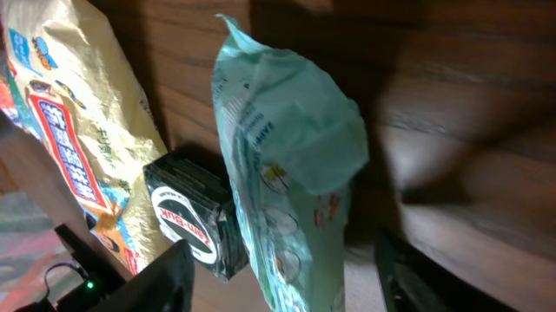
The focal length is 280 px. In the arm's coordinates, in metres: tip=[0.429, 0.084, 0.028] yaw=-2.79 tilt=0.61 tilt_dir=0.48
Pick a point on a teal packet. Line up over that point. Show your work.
Teal packet: pixel (290, 124)
Going straight down, the gripper lands at: (274, 258)
Error right in the image ≈ 0.001 m
Error up in the image ≈ 0.047 m
Image right, in the arm's axes = (cos(yaw), sin(yaw)) = (cos(-2.79), sin(-2.79)) = (-0.939, -0.344)
Image up, in the arm's axes = (-sin(yaw), cos(yaw)) = (0.344, -0.939)
Move = error right · image right + error up · image up = 0.001 · (-0.939, -0.344) + 0.047 · (0.344, -0.939) = (0.015, -0.044) m
Target = tip + move = (0.429, 0.084) + (0.015, -0.044) = (0.444, 0.040) m
Distance to move = √(0.015² + (-0.044)²) = 0.046 m
Lined up to begin with (within 0.02 m)? 0.046 ≥ 0.02, so no
